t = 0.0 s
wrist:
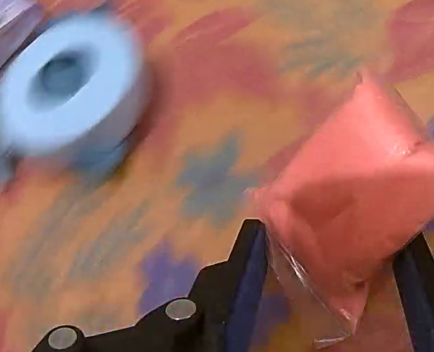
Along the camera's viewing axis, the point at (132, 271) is 6 inches out.
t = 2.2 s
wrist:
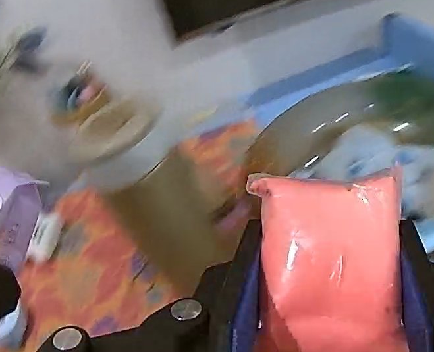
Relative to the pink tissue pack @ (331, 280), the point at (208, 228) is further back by 9 inches.
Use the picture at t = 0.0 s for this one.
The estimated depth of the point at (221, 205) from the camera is 6 inches.
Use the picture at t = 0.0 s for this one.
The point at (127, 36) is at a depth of 7 inches.
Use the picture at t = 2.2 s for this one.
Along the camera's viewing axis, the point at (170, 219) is 11 inches out.
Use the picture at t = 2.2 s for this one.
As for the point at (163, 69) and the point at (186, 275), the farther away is the point at (163, 69).
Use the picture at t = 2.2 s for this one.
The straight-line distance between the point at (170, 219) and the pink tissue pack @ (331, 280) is 8 inches.
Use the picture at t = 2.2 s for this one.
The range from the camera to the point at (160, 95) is 25 inches.
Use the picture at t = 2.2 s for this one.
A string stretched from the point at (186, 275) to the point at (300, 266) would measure 10 inches.
